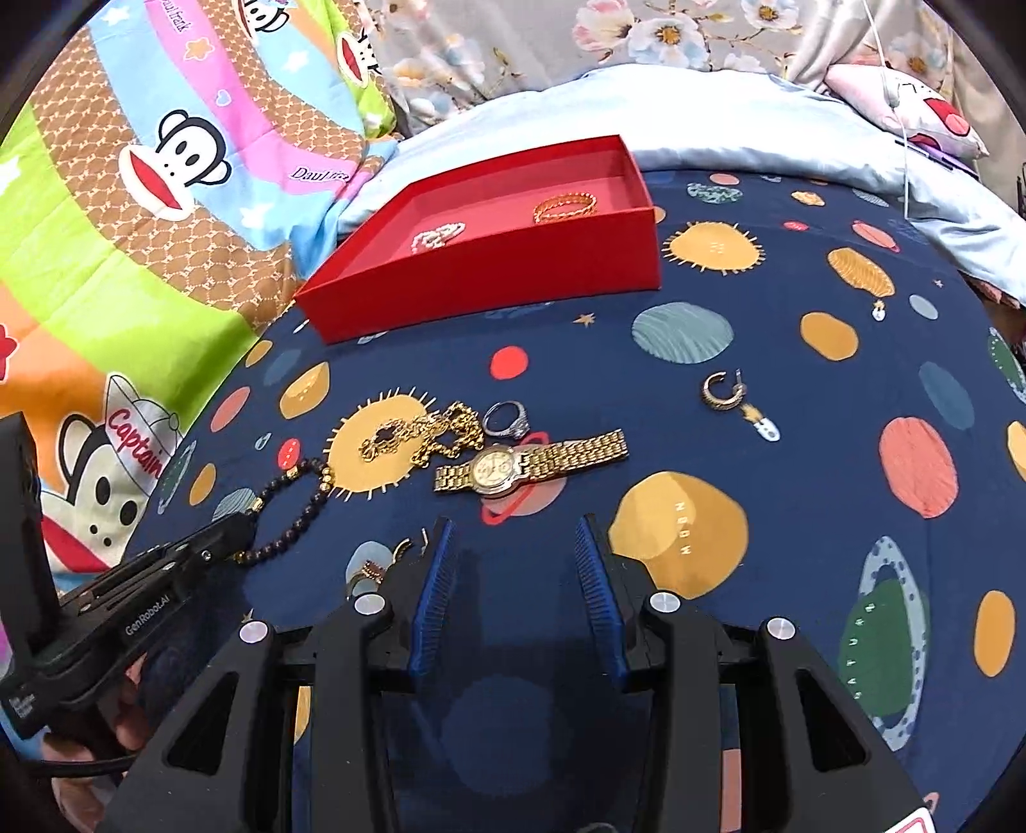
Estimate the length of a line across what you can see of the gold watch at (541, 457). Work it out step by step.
True span ~ 7.9 cm
Opposite edges: (435, 490), (622, 432)
Apparent span = sqrt((622 - 435)**2 + (490 - 432)**2) = 196 px
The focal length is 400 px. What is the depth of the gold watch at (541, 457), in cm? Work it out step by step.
Depth = focal length * true span / apparent span = 400 * 7.9 / 196 = 16.1 cm
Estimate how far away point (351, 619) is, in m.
0.070
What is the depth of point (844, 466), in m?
0.111
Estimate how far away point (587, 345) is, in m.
0.188
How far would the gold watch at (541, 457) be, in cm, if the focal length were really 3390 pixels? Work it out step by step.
Depth = focal length * true span / apparent span = 3390 * 7.9 / 196 = 136.6 cm
